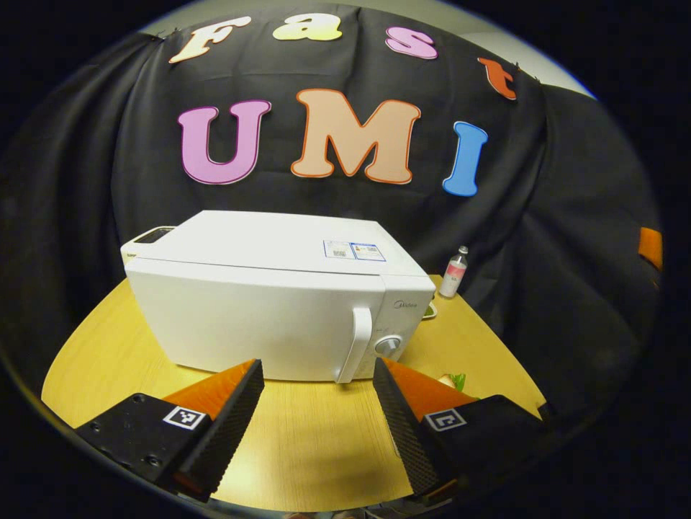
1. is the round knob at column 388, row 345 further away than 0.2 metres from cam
yes
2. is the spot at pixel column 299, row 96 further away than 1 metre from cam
no
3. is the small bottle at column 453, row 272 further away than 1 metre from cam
no
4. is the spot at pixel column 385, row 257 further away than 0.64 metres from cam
no
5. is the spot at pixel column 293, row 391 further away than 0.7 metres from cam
no
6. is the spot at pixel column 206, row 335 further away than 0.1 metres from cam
yes
